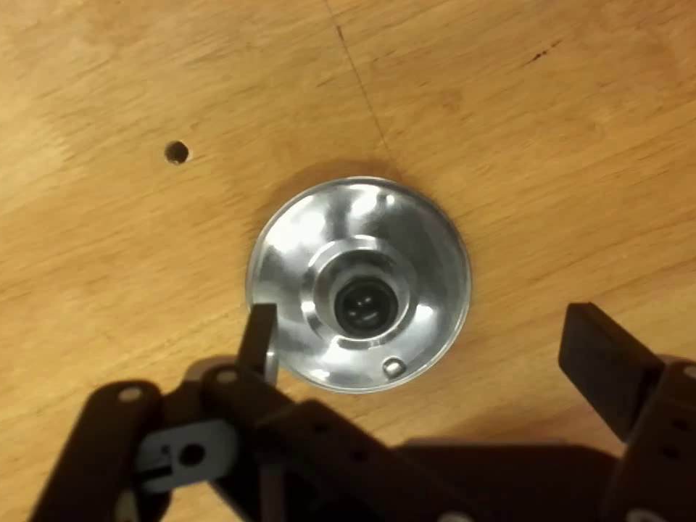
Prompt: Give me the range from the camera to the surface at (178, 471). [centimetres] Use a full sentence.
Response: The range from the camera to the surface at (178, 471) is 11.0 cm.

Prompt: What's the z-distance of the surface at (597, 54) from the camera? [centimetres] Use a full sentence.
Response: Judging by eye, the surface at (597, 54) is 21.1 cm from the camera.

Prompt: Distance from the surface at (34, 144) to the surface at (597, 54)? [centimetres] Use a full sentence.
Response: Going straight from the surface at (597, 54) to the surface at (34, 144) covers 22.2 cm.

Prompt: How far does the camera sit from the surface at (583, 71)? [centimetres] Use a full sentence.
Response: Measured from the camera, the surface at (583, 71) is 21.2 cm away.

Prompt: Distance of the surface at (34, 144) from camera < 30 cm?
Response: yes

Prompt: Distance between the surface at (498, 56) and the surface at (315, 30) please
[centimetres] Use a full sentence.
Response: From the surface at (498, 56) to the surface at (315, 30) it is 7.1 cm.

Prompt: Estimate depth: the surface at (498, 56). [centimetres] Use a full sentence.
Response: The surface at (498, 56) has a depth from the camera of 20.8 cm.

Prompt: Need depth of the surface at (315, 30) from the camera. [centimetres] Use a full sentence.
Response: The estimated depth of the surface at (315, 30) from the camera is 20.2 cm.

